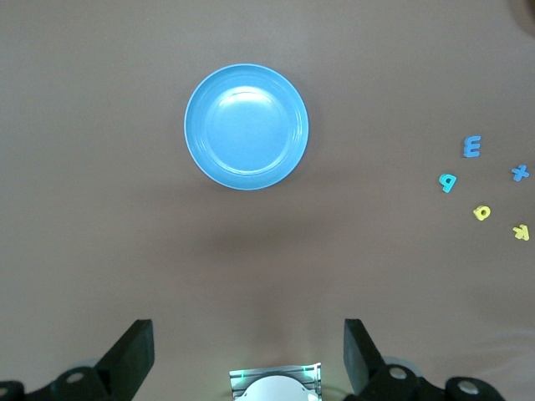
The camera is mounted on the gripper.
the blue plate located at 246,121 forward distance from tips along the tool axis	38.0 centimeters
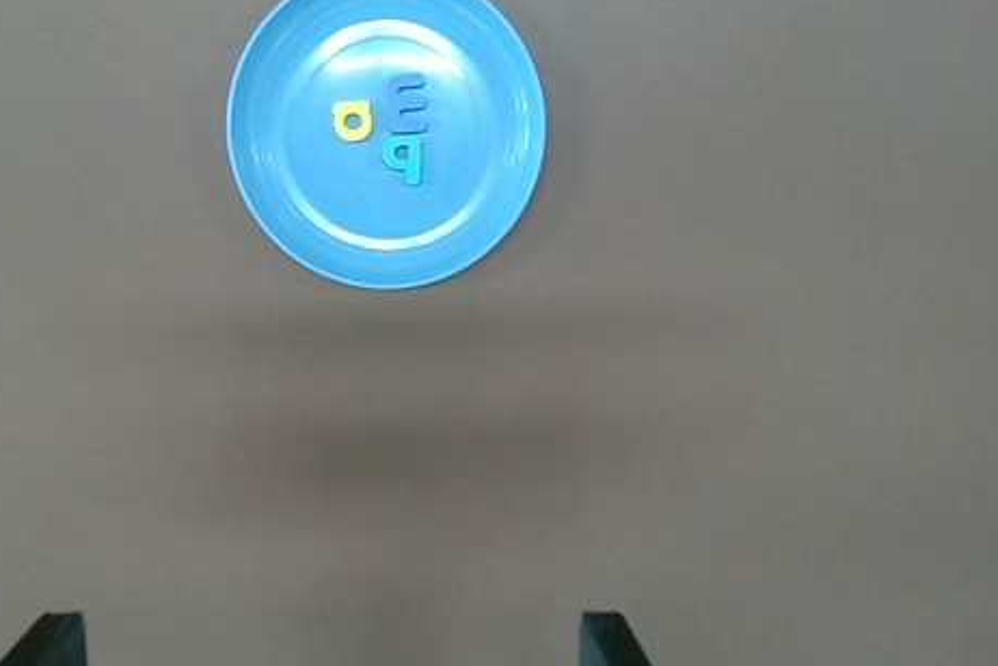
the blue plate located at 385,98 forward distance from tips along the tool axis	38.0 centimeters
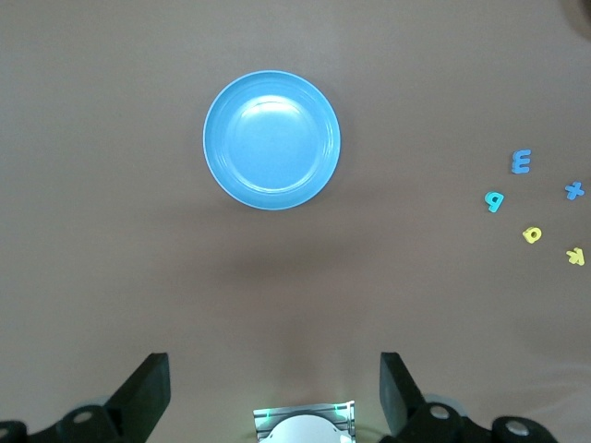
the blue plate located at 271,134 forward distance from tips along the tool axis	38.0 centimeters
